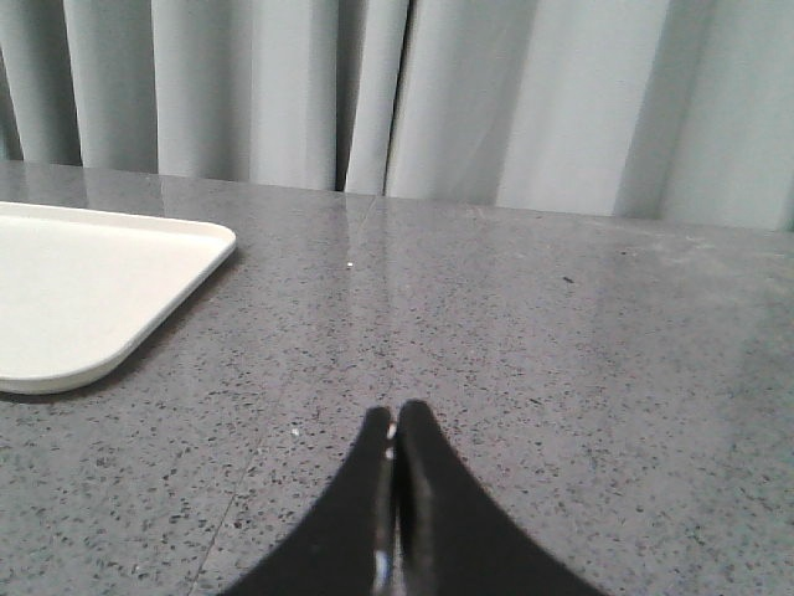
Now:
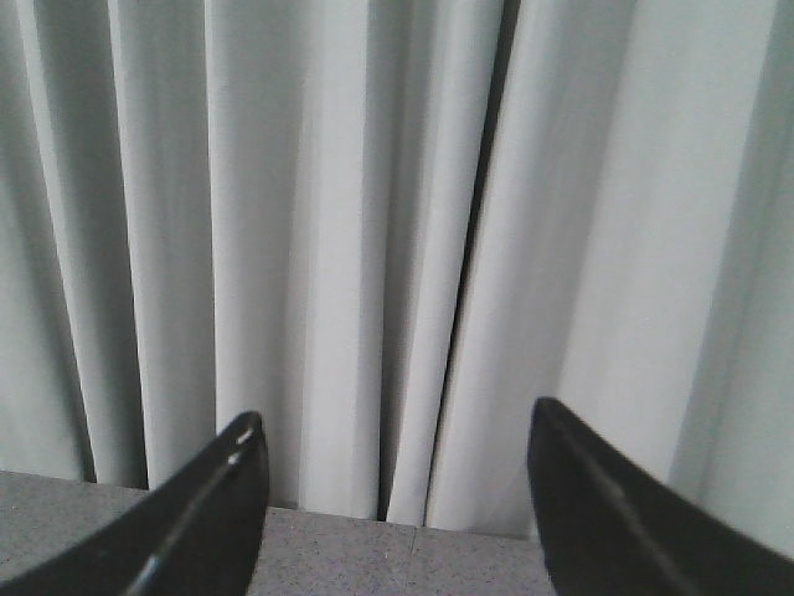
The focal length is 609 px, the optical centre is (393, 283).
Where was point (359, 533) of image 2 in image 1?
[314, 196]
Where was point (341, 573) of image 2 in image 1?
[296, 212]
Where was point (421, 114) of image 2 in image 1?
out of view
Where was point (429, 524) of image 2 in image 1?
[389, 193]
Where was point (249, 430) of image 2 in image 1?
on the gripper
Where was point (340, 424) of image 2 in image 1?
[293, 74]
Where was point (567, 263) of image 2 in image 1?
out of view
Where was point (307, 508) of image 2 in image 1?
[259, 188]
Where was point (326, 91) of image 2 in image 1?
out of view
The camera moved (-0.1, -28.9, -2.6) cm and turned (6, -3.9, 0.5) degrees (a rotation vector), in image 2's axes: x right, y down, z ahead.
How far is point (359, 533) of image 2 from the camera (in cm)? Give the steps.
In image 1: (314, 196)
Lens distortion: small
Without the rotation = (314, 196) rotated by (-6, 3.9, -0.5) degrees = (356, 261)
Shift in y = 261 - 533 = -272 px
Pixels from centre = 261 - 283 = -22 px
Depth = (focal length × move down - pixels from centre × move ahead) / shift = (609 × (-28.9) - (-22) × (-2.6)) / (-272) = (-17600.1 - 57.2) / (-272) = -17657.3 / (-272) = 64.9 cm
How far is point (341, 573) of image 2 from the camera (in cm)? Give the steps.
In image 1: (296, 212)
Lens distortion: small
Without the rotation = (296, 212) rotated by (-6, 3.9, -0.5) degrees = (338, 277)
Shift in y = 277 - 573 = -296 px
Pixels from centre = 277 - 283 = -6 px
Depth = (focal length × move down - pixels from centre × move ahead) / shift = (609 × (-28.9) - (-6) × (-2.6)) / (-296) = (-17600.1 - 15.6) / (-296) = -17615.7 / (-296) = 59.5 cm
